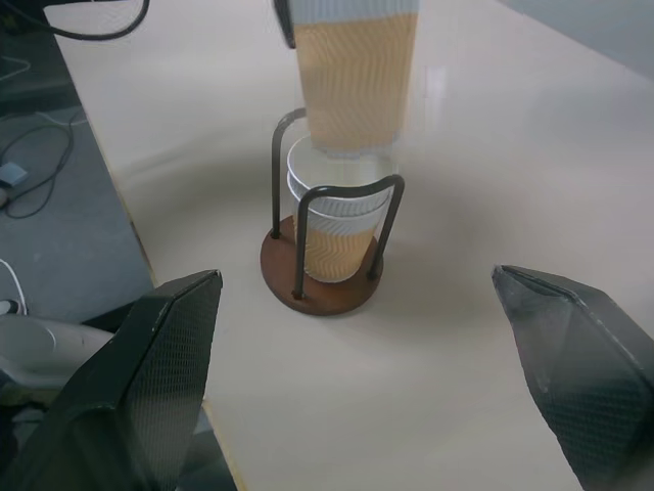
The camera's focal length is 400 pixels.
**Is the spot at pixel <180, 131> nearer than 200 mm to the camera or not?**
No.

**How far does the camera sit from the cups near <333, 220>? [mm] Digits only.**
248

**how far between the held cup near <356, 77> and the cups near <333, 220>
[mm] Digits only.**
86

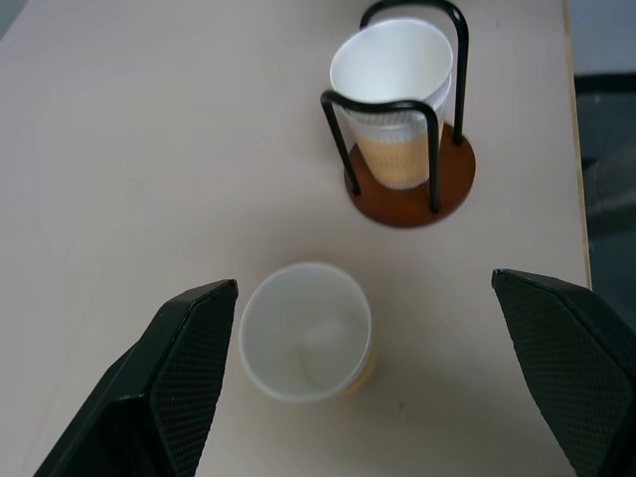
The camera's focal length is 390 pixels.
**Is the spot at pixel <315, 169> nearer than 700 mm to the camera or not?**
Yes.

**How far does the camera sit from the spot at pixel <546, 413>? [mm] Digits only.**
82

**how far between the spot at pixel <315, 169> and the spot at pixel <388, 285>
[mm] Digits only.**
120

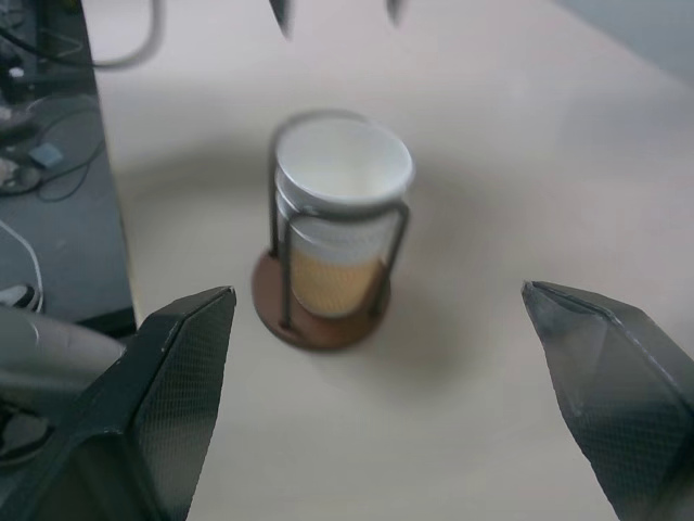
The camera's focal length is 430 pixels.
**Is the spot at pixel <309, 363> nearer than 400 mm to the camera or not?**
Yes.

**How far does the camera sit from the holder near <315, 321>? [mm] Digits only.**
293

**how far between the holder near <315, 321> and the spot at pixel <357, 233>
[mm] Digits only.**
99

